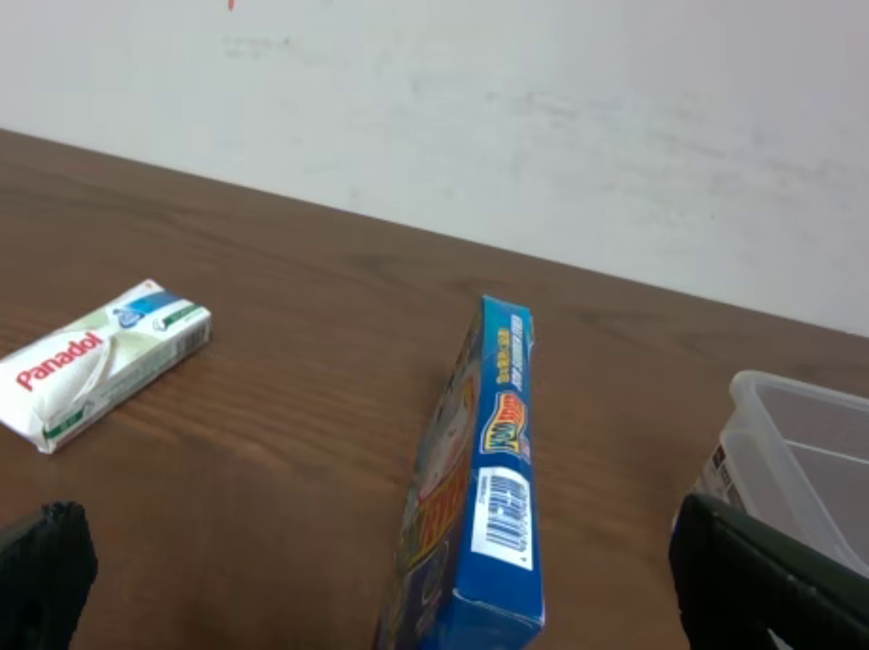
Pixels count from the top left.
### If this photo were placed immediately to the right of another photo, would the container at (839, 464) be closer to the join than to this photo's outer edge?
no

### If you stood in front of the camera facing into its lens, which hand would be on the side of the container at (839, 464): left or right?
left

